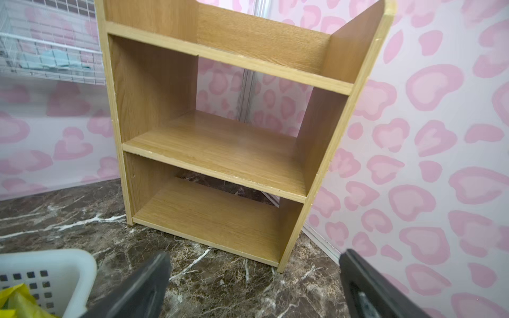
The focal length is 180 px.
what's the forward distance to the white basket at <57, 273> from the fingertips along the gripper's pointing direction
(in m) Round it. 0.06 meters
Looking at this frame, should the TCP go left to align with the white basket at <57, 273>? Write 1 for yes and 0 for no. 1
